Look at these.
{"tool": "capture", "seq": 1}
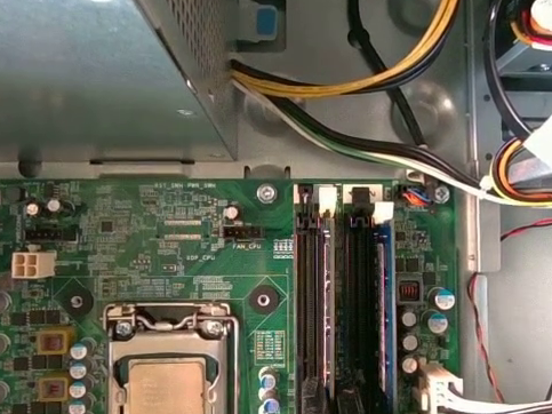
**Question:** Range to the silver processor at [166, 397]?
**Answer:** about 17.7 cm

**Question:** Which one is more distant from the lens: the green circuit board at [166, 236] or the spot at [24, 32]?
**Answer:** the green circuit board at [166, 236]

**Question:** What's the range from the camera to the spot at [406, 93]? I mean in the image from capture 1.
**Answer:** about 20.2 cm

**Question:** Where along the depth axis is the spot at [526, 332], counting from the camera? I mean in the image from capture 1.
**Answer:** about 19.8 cm

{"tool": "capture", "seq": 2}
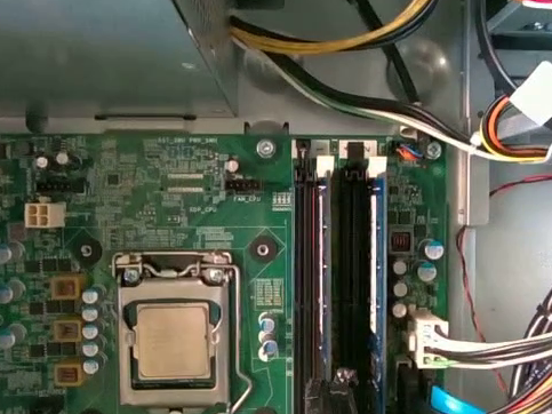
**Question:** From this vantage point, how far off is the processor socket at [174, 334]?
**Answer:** about 19.1 cm

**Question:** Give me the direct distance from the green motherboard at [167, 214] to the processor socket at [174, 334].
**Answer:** about 5.1 cm

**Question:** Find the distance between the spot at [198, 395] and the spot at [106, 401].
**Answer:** about 4.1 cm

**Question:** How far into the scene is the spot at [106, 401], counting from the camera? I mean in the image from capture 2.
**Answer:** about 19.7 cm

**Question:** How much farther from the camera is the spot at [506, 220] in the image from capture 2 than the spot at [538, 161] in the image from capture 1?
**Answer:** 6.4 cm

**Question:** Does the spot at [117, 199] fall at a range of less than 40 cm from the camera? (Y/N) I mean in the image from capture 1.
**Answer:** Y

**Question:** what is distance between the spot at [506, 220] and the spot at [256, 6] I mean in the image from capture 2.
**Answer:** about 15.3 cm

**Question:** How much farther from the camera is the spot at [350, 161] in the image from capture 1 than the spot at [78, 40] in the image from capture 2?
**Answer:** 8.7 cm

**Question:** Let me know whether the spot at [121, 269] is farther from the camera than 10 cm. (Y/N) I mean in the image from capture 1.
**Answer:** Y

